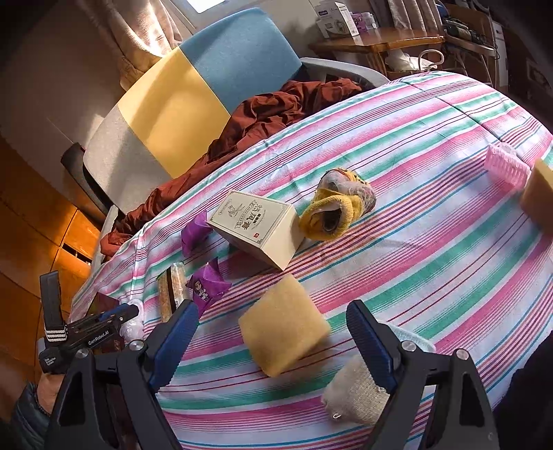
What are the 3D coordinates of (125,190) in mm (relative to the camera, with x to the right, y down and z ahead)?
(-732, -257, 857)

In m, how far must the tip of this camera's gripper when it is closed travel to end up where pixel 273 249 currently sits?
0.070

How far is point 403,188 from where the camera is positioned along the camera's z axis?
0.195 meters

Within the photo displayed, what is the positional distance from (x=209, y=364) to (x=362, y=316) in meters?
0.179

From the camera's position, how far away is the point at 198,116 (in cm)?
71.4

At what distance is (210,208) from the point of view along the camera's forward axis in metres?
0.335

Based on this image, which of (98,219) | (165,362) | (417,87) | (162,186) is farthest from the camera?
(98,219)

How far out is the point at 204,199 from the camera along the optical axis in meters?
0.357

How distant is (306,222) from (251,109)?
0.416m

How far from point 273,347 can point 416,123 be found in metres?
0.342

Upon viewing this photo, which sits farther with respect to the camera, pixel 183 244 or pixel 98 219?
pixel 98 219

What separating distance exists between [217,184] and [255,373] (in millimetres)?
305

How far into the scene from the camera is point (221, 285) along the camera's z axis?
0.218 metres

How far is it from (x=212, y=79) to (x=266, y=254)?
80.9cm

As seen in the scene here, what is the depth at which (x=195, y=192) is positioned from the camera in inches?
15.25

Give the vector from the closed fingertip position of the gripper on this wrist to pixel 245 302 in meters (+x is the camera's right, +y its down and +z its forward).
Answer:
(-0.029, 0.028, 0.090)

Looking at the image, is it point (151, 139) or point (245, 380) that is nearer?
point (245, 380)

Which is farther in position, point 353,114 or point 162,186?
point 162,186

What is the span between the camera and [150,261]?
1.128ft

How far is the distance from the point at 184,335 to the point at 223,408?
13.6cm

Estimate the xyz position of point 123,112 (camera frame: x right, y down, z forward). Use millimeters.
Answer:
(-655, -569, 631)

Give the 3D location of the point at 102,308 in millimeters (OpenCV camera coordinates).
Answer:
(-321, 127, 293)

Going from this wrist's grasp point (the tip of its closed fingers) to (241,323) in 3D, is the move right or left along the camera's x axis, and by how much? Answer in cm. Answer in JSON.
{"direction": "left", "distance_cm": 2.7}

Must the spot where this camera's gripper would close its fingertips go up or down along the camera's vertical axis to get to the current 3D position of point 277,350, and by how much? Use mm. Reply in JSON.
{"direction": "down", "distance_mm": 45}

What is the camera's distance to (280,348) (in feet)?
0.473

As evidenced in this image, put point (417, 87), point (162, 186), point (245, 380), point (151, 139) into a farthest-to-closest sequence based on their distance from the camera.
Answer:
point (151, 139) > point (162, 186) > point (417, 87) > point (245, 380)

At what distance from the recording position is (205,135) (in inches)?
30.41
